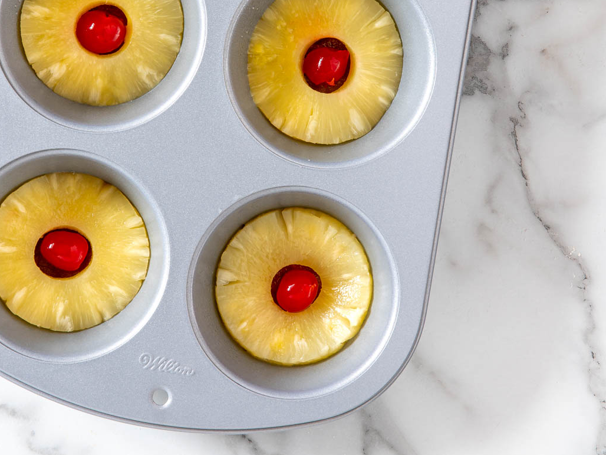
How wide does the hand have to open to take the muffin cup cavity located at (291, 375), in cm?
9.5 centimeters

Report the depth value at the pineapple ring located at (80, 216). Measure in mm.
504 millimeters

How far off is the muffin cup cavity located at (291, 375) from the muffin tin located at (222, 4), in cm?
17.3 centimeters

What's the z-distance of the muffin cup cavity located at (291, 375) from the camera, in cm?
50.4 centimeters

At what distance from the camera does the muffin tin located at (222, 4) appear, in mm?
484 millimeters

